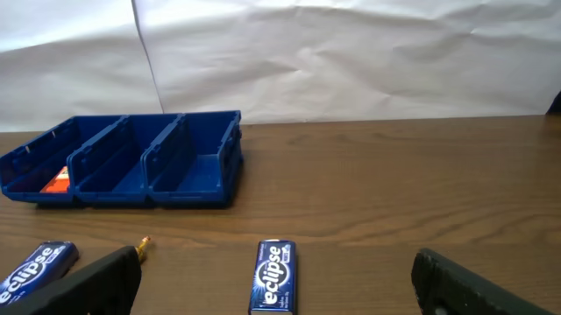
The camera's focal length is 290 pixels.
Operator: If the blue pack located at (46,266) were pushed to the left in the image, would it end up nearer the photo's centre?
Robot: no
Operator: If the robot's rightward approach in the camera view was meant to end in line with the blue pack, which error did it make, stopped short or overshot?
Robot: overshot
